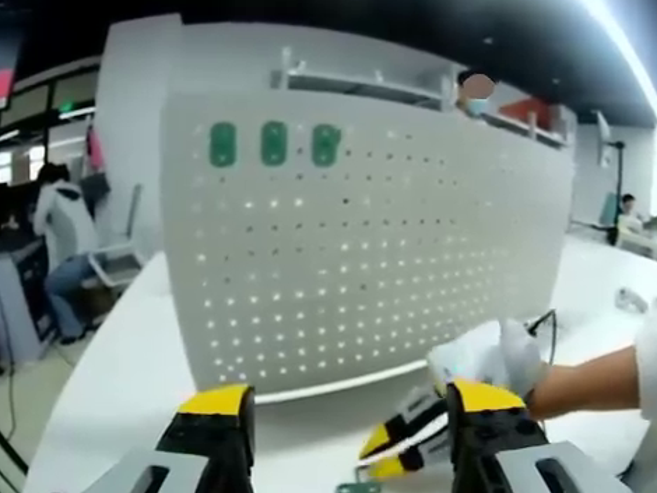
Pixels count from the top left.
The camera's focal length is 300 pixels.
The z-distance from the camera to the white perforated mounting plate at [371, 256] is 35 cm.
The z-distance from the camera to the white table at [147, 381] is 35 cm.
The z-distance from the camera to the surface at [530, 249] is 46 cm.
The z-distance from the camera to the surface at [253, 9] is 198 cm.
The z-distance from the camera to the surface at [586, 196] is 365 cm.
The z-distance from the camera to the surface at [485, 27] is 202 cm.
